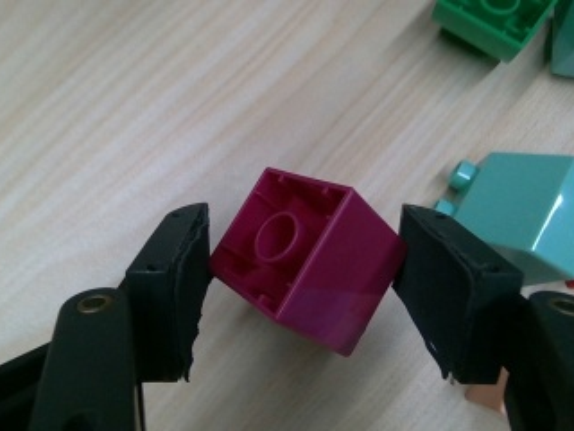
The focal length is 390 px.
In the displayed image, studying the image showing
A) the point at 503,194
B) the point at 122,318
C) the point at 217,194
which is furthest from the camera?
the point at 217,194

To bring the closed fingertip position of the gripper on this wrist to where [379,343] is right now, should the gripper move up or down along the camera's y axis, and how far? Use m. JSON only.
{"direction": "down", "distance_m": 0.034}

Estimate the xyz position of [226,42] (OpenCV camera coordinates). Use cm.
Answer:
(-2.4, -6.9, 15.4)

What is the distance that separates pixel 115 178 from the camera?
138 mm

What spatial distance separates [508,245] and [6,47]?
0.195 meters

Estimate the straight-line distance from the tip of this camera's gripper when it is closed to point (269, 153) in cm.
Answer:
4.2

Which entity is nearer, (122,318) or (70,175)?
(122,318)

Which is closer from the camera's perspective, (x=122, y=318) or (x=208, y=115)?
(x=122, y=318)

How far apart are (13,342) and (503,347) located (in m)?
0.139

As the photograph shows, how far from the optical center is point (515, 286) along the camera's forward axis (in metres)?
0.070

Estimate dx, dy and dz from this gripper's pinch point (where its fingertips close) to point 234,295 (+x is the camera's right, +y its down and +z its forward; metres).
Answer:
(-0.023, 0.020, 0.015)

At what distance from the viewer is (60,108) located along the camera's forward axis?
0.145 m

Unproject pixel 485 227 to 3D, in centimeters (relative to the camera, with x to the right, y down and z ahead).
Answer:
(5.5, 0.3, 11.1)

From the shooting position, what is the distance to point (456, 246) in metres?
0.078

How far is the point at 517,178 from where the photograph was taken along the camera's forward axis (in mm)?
114

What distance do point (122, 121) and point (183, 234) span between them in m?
0.083

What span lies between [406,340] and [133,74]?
139 mm

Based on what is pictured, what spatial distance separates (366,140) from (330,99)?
0.021 meters

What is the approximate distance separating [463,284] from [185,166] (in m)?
0.101

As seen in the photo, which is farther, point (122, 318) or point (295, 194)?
point (295, 194)

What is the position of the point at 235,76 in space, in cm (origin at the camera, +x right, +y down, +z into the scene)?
(-2.0, -5.4, 15.0)

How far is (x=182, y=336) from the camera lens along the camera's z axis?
0.075m

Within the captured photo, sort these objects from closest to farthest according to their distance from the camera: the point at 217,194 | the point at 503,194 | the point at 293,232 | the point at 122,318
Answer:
the point at 122,318 < the point at 293,232 < the point at 503,194 < the point at 217,194

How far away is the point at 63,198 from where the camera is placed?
13.5 centimetres

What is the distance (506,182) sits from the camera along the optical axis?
0.115m

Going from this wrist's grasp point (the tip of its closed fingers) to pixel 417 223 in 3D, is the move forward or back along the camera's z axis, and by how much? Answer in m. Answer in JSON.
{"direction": "back", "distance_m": 0.021}

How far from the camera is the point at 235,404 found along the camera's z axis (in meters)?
0.119
